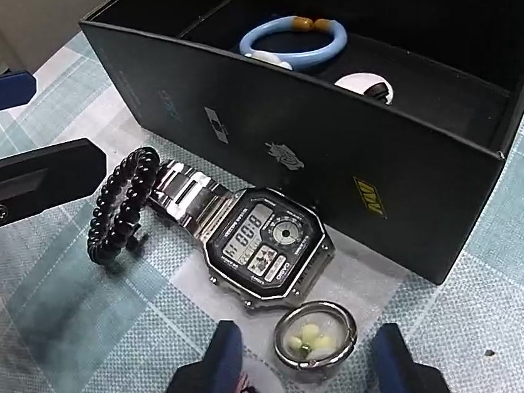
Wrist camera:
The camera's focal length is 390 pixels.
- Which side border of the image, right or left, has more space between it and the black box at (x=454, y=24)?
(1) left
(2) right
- 1
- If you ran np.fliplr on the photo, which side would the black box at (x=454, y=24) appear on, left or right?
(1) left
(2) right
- 1
